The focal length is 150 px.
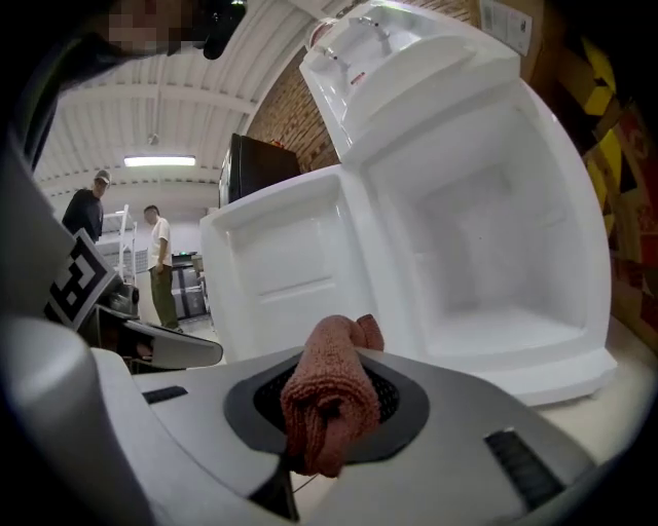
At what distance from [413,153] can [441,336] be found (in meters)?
0.28

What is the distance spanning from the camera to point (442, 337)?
7.90 inches

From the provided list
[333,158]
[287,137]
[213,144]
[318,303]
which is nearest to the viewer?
[318,303]

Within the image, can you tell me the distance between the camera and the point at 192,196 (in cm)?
215.1

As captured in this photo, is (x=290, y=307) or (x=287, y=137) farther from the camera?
(x=287, y=137)

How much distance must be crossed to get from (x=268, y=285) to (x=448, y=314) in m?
0.35

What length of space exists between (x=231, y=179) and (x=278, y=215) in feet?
1.65

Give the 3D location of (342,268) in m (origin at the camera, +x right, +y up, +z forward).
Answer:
(0.018, -0.009, 0.242)

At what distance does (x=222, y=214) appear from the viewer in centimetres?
23.2

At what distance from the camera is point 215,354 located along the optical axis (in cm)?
13.6

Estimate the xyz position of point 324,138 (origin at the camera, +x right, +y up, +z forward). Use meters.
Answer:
(-0.035, 0.649, 0.679)

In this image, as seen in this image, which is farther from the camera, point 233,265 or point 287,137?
point 287,137

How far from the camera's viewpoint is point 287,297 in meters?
0.25

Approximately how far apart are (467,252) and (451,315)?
0.13 meters

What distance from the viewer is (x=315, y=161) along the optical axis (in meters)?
0.74

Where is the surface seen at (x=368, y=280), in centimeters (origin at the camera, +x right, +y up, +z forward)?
(5.2, -2.5, 21.2)

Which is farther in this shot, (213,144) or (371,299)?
(213,144)

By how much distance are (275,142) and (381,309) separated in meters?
1.11

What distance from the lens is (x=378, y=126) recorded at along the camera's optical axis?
6.38 inches

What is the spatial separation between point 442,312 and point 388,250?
7.63 inches

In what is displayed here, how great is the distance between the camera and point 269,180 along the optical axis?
666 mm

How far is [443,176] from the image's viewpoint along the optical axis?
0.797 ft

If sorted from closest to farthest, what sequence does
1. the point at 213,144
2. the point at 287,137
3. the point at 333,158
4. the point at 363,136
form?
1. the point at 363,136
2. the point at 333,158
3. the point at 287,137
4. the point at 213,144
